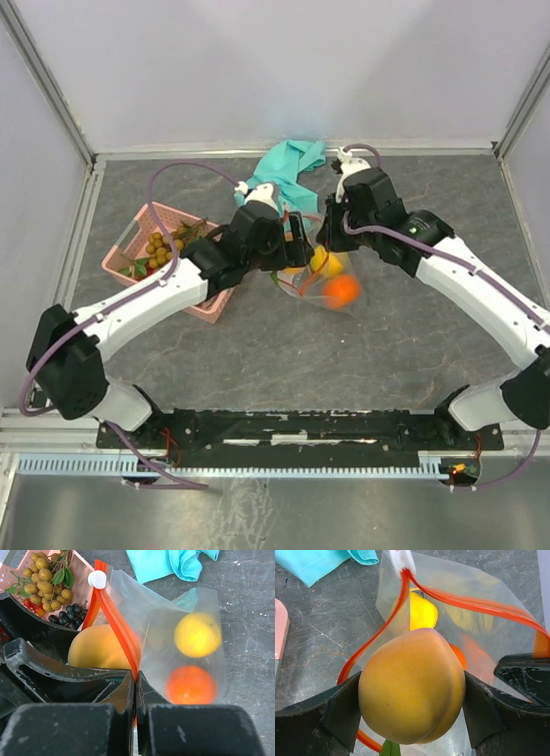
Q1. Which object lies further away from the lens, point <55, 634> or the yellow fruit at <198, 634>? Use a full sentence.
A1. Of point <55, 634> and the yellow fruit at <198, 634>, the one sitting further away is the yellow fruit at <198, 634>.

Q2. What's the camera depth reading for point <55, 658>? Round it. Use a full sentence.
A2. The estimated depth of point <55, 658> from the camera is 0.21 m.

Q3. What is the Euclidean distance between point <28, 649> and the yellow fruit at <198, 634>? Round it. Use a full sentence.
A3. distance from point <28, 649> to the yellow fruit at <198, 634> is roughly 0.26 m

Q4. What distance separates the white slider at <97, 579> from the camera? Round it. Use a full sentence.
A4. Looking through the camera, the white slider at <97, 579> is about 0.15 m away.

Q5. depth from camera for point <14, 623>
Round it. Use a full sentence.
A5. In camera coordinates, point <14, 623> has a depth of 0.16 m.

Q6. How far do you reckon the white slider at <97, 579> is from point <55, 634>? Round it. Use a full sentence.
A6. The 3D distance between the white slider at <97, 579> and point <55, 634> comes to 0.09 m.

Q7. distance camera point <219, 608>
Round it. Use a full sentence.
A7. The depth of point <219, 608> is 0.33 m.

